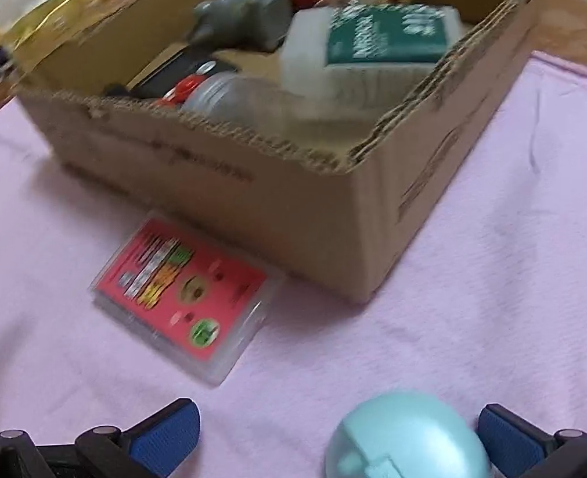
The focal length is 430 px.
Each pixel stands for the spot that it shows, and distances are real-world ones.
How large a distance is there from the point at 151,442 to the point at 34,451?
3.4cm

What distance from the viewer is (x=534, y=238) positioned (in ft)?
0.563

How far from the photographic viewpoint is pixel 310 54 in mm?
182

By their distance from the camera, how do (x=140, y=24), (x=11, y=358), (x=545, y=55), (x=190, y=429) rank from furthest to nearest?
(x=140, y=24) > (x=545, y=55) > (x=11, y=358) > (x=190, y=429)

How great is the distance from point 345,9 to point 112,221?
0.169 meters

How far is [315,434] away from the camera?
0.145 metres

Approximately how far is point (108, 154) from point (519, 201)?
0.662 feet

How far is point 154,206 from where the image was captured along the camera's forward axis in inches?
8.72

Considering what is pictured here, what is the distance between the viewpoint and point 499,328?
0.499 feet

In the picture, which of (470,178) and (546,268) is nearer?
(546,268)

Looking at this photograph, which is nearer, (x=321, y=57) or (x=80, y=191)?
(x=321, y=57)

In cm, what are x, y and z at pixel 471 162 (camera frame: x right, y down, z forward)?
(8.9, -4.1, 20.5)

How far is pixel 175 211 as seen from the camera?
0.204 m

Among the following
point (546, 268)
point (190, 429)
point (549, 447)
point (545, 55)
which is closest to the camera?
point (549, 447)

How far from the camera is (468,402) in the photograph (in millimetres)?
139

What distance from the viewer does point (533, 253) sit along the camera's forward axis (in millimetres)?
167

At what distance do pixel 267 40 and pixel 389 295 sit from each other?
7.74 inches

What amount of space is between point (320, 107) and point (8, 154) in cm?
30.1

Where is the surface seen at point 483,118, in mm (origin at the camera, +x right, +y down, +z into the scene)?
(94, -64, 200)

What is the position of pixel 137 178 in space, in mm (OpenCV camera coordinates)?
(-76, -31, 202)

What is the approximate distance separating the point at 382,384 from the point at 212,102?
0.420ft

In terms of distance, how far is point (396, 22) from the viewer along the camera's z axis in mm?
184

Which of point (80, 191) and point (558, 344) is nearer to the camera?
point (558, 344)
